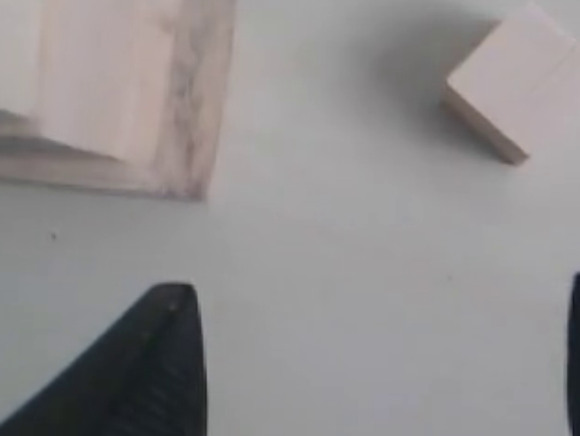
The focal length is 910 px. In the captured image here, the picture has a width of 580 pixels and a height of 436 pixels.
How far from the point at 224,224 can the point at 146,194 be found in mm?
41

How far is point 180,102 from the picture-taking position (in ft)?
0.921

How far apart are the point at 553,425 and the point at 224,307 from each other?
12.2 centimetres

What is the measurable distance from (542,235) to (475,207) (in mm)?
26

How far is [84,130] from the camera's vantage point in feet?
0.739

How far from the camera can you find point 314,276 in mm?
334

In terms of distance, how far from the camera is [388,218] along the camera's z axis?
0.332m

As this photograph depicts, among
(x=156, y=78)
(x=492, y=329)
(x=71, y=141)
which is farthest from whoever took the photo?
(x=492, y=329)

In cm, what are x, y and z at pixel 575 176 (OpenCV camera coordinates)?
(10.3, -1.5, 32.5)

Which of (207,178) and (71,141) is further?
(207,178)

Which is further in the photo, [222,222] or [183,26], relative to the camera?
[222,222]

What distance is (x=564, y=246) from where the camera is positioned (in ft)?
1.065

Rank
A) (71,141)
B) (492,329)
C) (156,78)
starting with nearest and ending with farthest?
(71,141)
(156,78)
(492,329)

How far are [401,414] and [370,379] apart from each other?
0.053 feet

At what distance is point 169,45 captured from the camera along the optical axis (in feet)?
0.866

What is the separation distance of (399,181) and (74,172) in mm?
120

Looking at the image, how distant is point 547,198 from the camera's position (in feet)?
1.068

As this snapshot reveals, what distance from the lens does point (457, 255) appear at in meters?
0.329

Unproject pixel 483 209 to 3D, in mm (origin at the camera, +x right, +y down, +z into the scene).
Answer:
(70, -3, 328)

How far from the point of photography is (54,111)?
0.208 m

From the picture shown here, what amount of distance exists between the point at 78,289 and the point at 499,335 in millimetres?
152

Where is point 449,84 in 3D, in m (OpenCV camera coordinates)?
(0.052, -0.043, 0.292)
